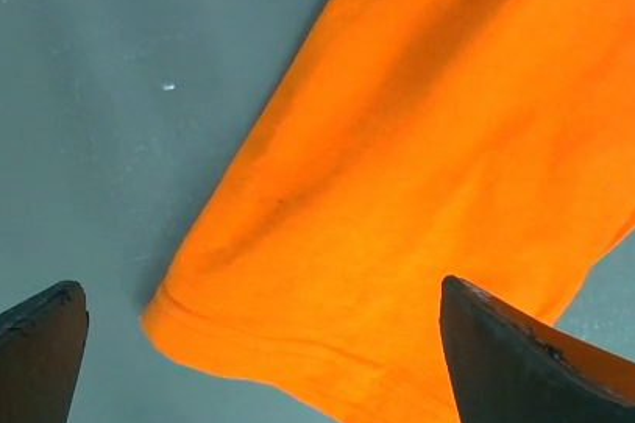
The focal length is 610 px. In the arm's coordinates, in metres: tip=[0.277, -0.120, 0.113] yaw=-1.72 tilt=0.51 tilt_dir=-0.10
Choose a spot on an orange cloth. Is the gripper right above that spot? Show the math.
Orange cloth: pixel (520, 67)
Spot straight below the gripper: (268, 187)
Error right in the image ≈ 0.087 m
Error up in the image ≈ 0.043 m
Image right, in the arm's axes = (cos(yaw), sin(yaw)) = (cos(-1.72), sin(-1.72)) = (-0.149, -0.989)
Image up, in the arm's axes = (-sin(yaw), cos(yaw)) = (0.989, -0.149)
Move = error right × image right + error up × image up = 0.087 × (-0.149, -0.989) + 0.043 × (0.989, -0.149) = (0.030, -0.092) m
Target = tip + move = (0.277, -0.120) + (0.030, -0.092) = (0.307, -0.212) m
Distance to move = √(0.030² + (-0.092)²) = 0.097 m
Lined up (within 0.02 m)? 0.097 ≥ 0.02, so no
